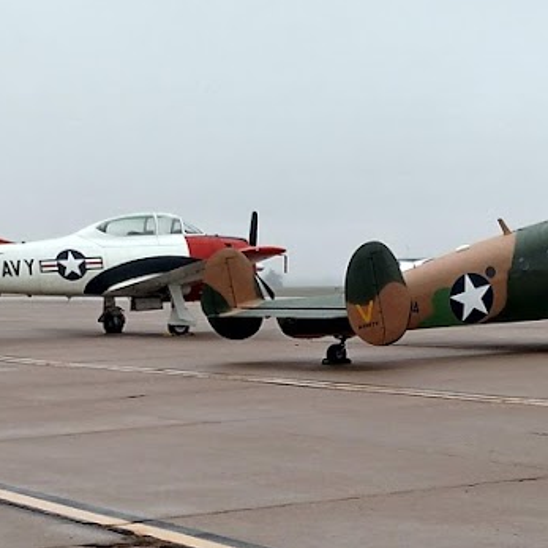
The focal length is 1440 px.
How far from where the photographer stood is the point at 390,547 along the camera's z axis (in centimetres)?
829

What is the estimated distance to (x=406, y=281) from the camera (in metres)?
21.8

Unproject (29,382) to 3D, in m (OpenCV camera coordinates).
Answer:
(-3.53, 1.58, 21.22)

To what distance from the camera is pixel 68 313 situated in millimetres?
53189

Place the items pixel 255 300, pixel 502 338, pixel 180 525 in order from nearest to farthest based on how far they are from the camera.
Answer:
pixel 180 525 < pixel 255 300 < pixel 502 338

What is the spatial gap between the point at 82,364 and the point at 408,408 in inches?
396

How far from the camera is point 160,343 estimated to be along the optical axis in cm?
3036

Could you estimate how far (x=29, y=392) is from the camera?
19.6m

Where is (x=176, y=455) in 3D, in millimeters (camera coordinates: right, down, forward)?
(-854, 1593, 12708)

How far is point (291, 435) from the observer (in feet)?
45.5

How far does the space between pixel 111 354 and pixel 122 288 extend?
5.95 m

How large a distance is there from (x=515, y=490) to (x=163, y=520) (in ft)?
8.32

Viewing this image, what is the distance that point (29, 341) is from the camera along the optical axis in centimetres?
3281

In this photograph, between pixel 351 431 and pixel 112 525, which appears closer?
pixel 112 525

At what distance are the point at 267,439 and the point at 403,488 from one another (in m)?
3.30

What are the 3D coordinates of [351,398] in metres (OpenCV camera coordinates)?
(0.93, 1.50, 17.32)

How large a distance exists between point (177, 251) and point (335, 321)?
12.7 meters

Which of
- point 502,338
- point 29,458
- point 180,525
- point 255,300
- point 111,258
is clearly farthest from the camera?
point 111,258

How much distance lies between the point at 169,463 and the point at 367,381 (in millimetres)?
7635

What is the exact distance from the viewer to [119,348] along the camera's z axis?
29120 mm

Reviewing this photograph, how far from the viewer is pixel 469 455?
12.1m

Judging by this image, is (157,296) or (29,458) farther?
(157,296)

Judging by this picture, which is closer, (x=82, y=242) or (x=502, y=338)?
(x=502, y=338)
